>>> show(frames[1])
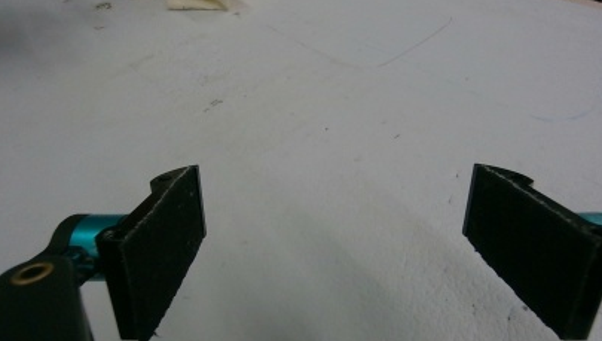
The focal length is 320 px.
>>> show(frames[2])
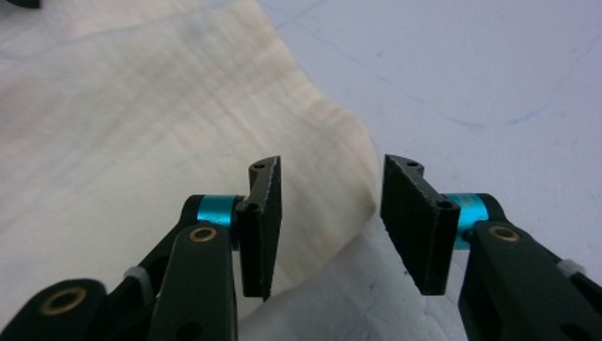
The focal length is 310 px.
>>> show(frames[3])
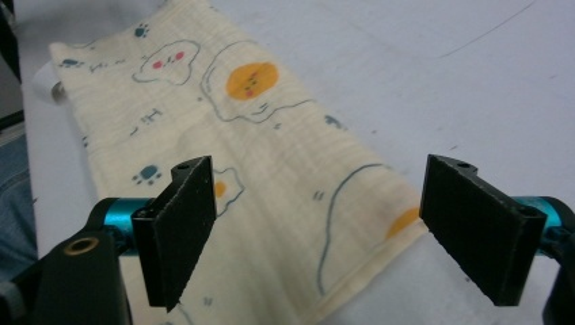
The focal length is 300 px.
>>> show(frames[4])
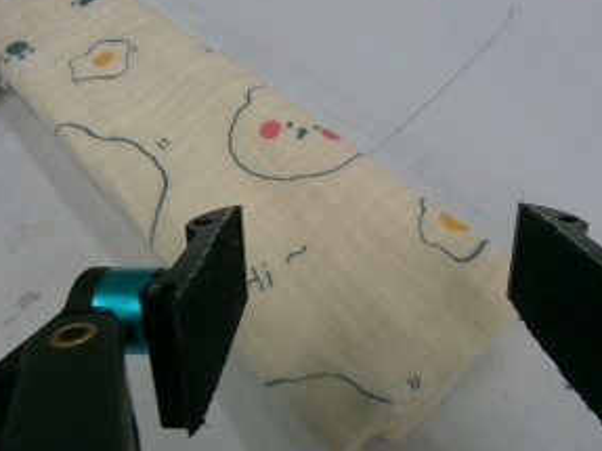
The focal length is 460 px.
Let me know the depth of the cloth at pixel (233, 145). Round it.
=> 17 cm
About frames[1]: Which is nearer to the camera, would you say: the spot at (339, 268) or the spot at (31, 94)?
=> the spot at (339, 268)
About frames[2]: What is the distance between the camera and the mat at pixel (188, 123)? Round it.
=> 15 cm
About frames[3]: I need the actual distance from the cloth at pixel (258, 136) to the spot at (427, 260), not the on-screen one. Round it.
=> 11 cm
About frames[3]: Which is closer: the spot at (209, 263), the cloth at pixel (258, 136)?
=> the spot at (209, 263)
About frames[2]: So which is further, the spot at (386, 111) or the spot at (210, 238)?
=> the spot at (386, 111)
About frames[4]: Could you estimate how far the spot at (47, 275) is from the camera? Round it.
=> 18 cm
